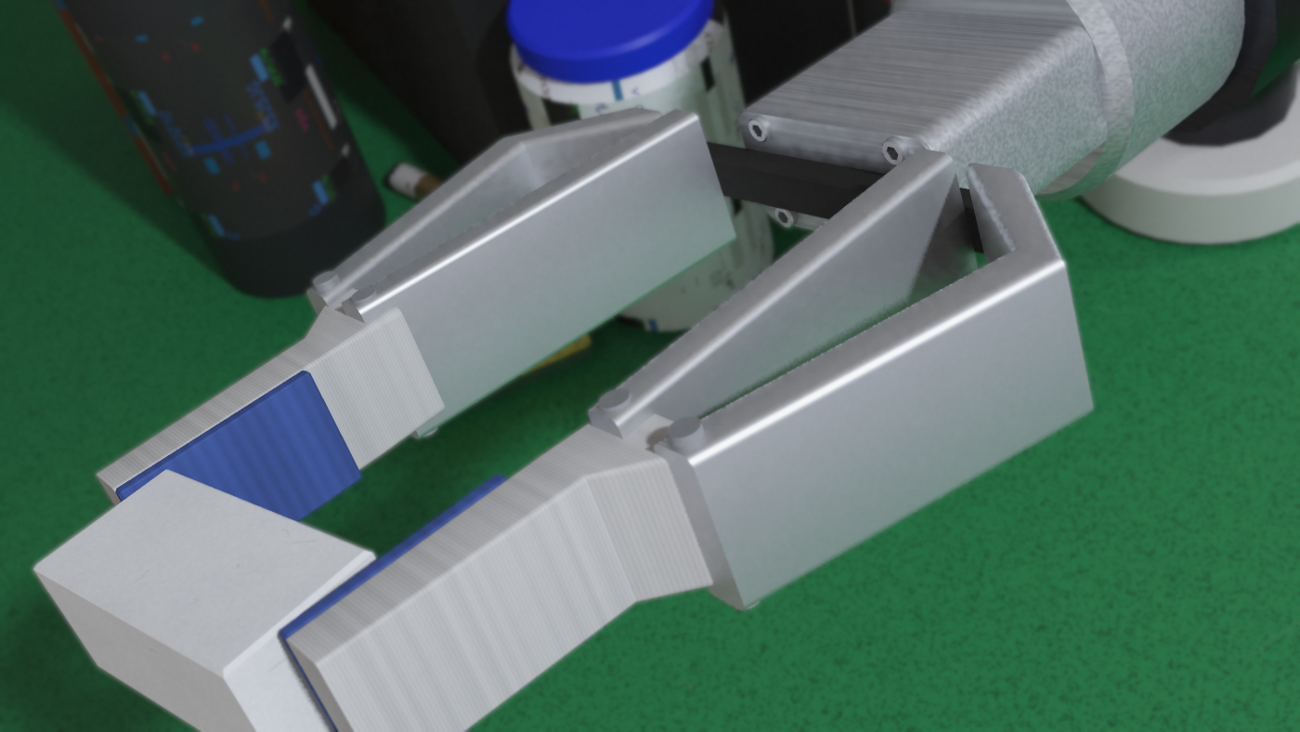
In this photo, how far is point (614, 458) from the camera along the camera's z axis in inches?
7.70

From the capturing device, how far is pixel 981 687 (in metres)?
0.515

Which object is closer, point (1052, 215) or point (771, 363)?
point (771, 363)

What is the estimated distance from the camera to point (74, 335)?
2.438ft

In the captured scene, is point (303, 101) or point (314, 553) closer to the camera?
point (314, 553)

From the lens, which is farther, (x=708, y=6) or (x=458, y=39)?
(x=458, y=39)

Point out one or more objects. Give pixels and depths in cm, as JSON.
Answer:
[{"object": "block", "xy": [201, 602], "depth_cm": 19.8}]

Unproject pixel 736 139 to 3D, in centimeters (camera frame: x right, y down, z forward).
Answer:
(3.5, -9.1, 60.5)

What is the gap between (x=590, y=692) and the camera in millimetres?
546

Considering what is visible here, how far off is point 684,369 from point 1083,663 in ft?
1.163

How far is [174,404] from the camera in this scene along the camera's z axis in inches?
27.35

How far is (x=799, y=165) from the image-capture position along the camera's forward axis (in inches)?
10.64

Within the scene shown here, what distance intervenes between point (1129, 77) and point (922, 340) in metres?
0.100

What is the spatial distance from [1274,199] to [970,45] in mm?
386

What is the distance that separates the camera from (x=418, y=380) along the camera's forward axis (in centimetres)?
26.1

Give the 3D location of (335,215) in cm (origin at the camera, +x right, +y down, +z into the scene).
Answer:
(-14.8, -7.1, 71.0)

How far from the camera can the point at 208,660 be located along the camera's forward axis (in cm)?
18.7

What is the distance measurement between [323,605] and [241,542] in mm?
26
